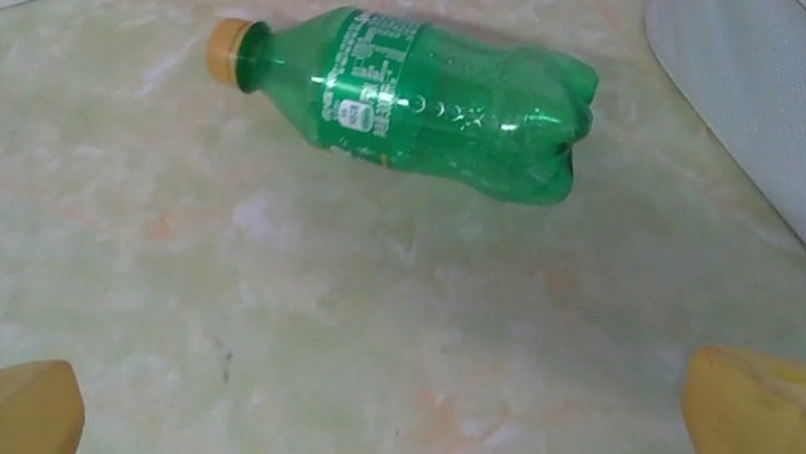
Measuring sideways from the white box at (757, 2), which edge of the frame, right or left, could a ruler reach in the shortest distance?
right
Which direction, right or left, would a camera pan that heads toward the white box at (757, 2)?
right
